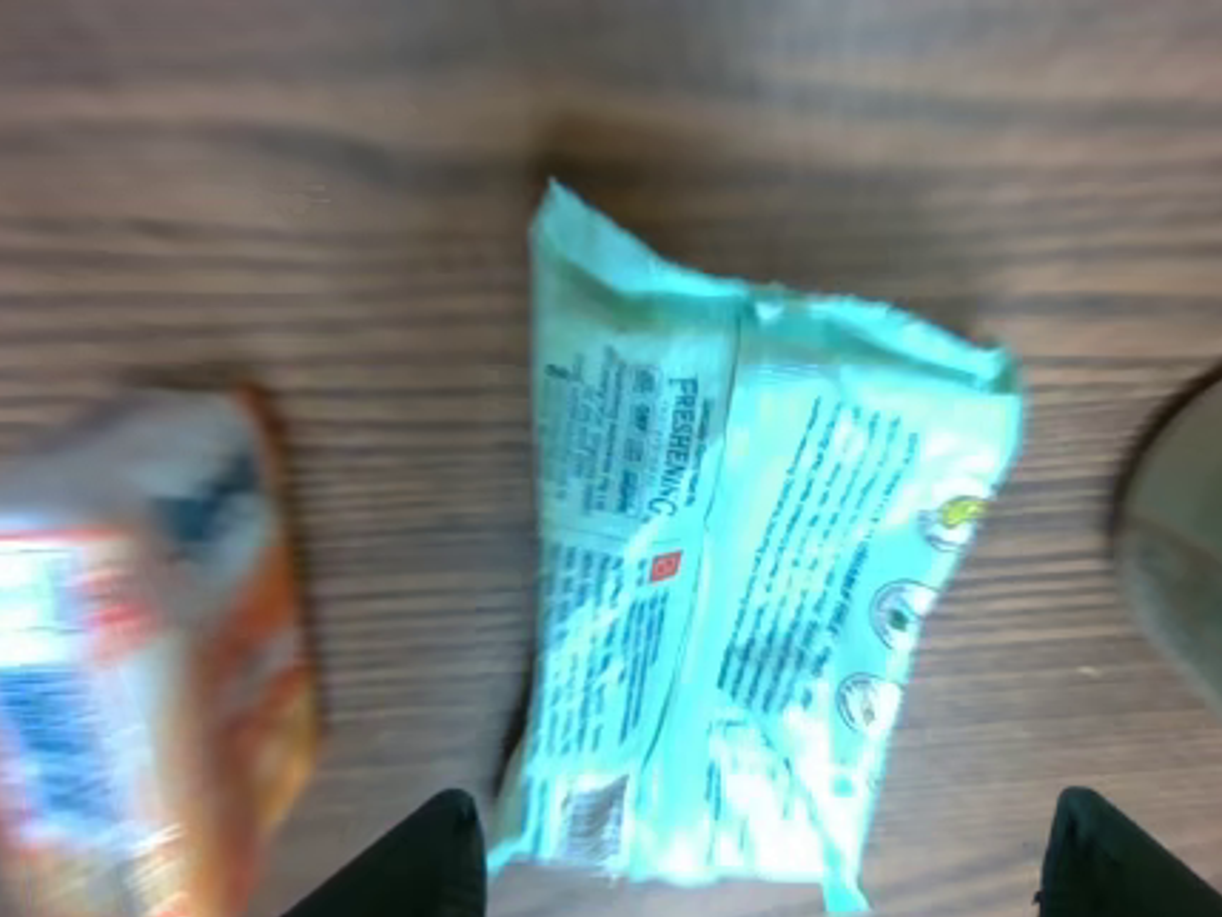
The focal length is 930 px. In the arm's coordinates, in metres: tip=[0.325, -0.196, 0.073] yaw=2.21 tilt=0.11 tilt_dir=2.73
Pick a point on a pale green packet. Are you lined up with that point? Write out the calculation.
Pale green packet: pixel (779, 431)
Going straight down, the gripper lands at: (713, 595)
Error right in the image ≈ 0.010 m
Error up in the image ≈ 0.027 m
Image right, in the arm's axes = (cos(yaw), sin(yaw)) = (cos(2.21), sin(2.21)) = (-0.597, 0.803)
Image up, in the arm's axes = (-sin(yaw), cos(yaw)) = (-0.803, -0.597)
Move = error right · image right + error up · image up = 0.010 · (-0.597, 0.803) + 0.027 · (-0.803, -0.597) = (-0.028, -0.008) m
New position = tip + move = (0.325, -0.196) + (-0.028, -0.008) = (0.297, -0.204) m
Length of the move = √((-0.028)² + (-0.008)²) = 0.029 m
Lined up (within 0.02 m)? 0.029 ≥ 0.02, so no
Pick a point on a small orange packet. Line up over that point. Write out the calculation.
Small orange packet: pixel (101, 579)
Going straight down, the gripper lands at: (713, 595)
Error right in the image ≈ -0.074 m
Error up in the image ≈ 0.018 m
Image right, in the arm's axes = (cos(yaw), sin(yaw)) = (cos(2.21), sin(2.21)) = (-0.597, 0.803)
Image up, in the arm's axes = (-sin(yaw), cos(yaw)) = (-0.803, -0.597)
Move = error right · image right + error up · image up = -0.074 · (-0.597, 0.803) + 0.018 · (-0.803, -0.597) = (0.030, -0.070) m
New position = tip + move = (0.325, -0.196) + (0.030, -0.070) = (0.355, -0.266) m
Length of the move = √(0.030² + (-0.070)²) = 0.076 m
Lined up to begin with (within 0.02 m)? 0.076 ≥ 0.02, so no
